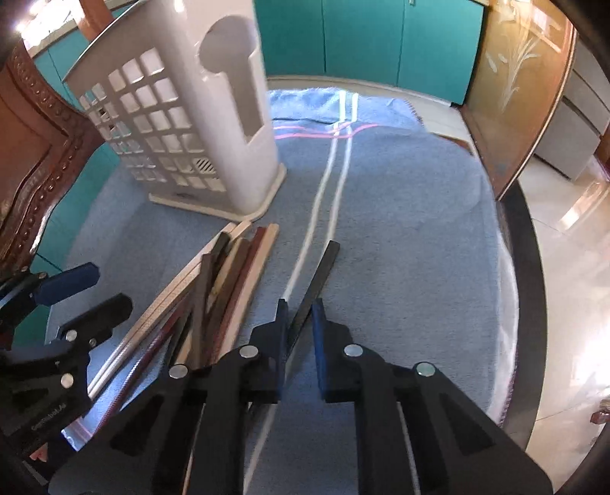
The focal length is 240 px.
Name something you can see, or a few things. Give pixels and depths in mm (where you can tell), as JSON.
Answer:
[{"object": "single black chopstick", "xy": [324, 267], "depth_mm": 136}, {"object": "white slotted utensil holder", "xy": [263, 171], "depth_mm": 151}, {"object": "carved wooden chair", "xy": [34, 152]}]

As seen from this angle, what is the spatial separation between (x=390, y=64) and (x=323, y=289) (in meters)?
1.345

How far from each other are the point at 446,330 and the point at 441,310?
12 mm

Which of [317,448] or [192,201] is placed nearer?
[317,448]

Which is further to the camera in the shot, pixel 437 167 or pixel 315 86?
pixel 315 86

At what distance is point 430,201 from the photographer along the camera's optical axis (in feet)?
0.463

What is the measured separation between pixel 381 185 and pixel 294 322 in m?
0.110

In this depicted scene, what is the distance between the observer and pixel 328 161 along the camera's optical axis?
7.07 inches

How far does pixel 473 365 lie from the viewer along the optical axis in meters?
0.095

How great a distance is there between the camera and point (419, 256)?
0.131m

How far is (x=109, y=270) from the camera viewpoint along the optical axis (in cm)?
15.4

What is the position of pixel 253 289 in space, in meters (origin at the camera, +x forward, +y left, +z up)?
(0.136, 0.028, -0.025)

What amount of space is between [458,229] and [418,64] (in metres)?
1.290

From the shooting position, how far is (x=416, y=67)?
861 millimetres

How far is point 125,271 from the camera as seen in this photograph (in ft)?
0.499

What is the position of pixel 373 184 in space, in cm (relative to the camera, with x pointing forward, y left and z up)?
(15.9, -5.2, 4.5)

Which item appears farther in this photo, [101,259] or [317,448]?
[101,259]

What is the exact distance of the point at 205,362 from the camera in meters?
0.113
